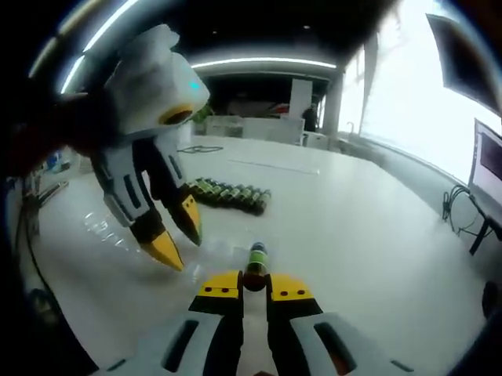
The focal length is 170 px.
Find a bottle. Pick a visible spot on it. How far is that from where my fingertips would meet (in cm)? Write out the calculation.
Where the fingertips would meet: at (272, 259), depth ≈ 12.8 cm
Bottle: at (253, 278), depth ≈ 11.3 cm
Forward = object depth - fingertip depth = 11.3 - 12.8 = -1.5 cm
Right of the fingertips ≈ -1.5 cm
Down from the fingertips ≈ 1.0 cm
Total distance = sqrt(forward^2 + right^2 + down^2) = sqrt((-1.5)^2 + (-1.5)^2 + 1.0^2) = 2.3 cm
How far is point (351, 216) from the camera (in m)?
0.27
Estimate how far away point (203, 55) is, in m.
2.91
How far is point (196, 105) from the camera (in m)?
0.10
